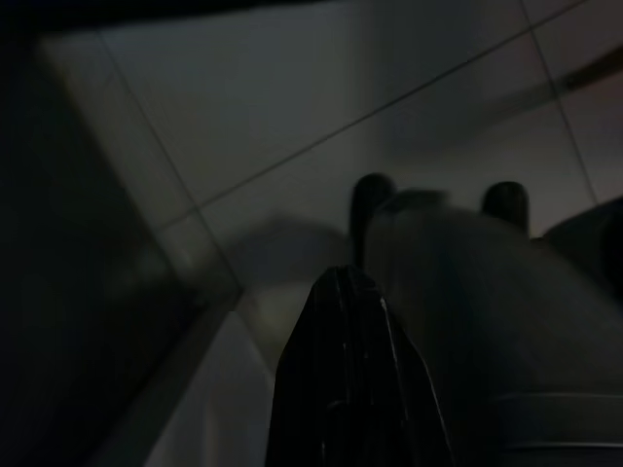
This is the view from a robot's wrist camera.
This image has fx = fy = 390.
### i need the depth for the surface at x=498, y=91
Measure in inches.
23.2

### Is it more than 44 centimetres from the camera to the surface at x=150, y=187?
Yes

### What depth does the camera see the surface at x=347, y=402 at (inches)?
2.7

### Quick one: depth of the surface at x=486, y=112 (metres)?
0.597

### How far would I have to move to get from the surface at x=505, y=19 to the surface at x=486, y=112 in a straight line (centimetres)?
13.1

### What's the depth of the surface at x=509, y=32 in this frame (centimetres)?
56.8

